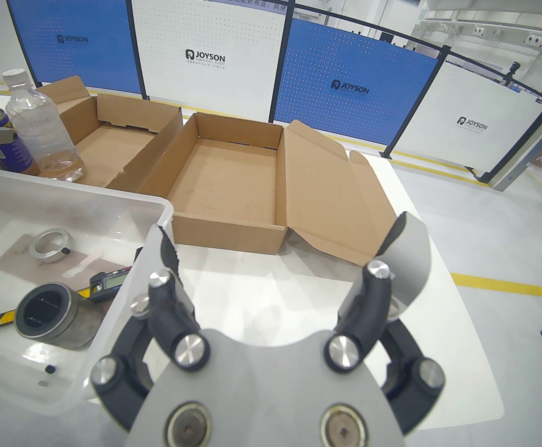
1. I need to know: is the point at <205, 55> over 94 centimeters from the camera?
Yep.
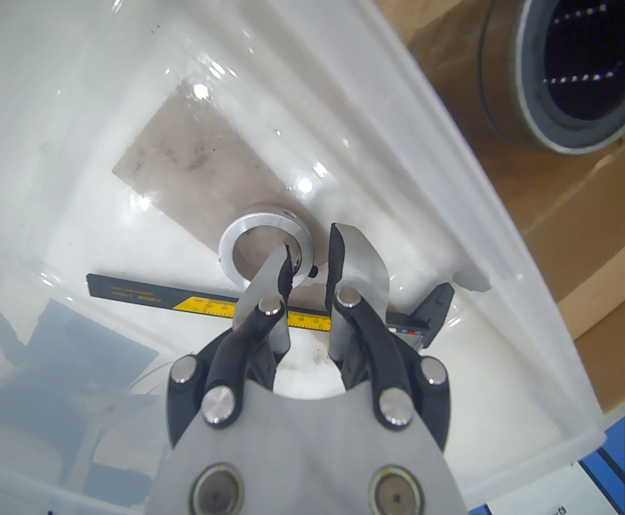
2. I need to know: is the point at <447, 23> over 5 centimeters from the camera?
Yep.
